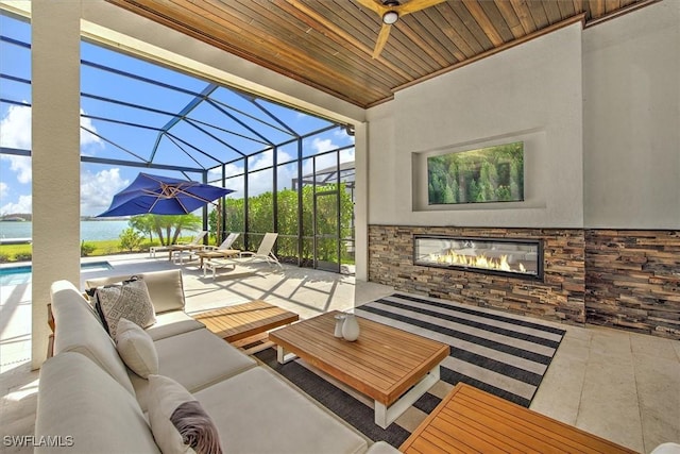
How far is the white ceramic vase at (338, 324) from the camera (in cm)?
240.2
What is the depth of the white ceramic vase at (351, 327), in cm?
234.2
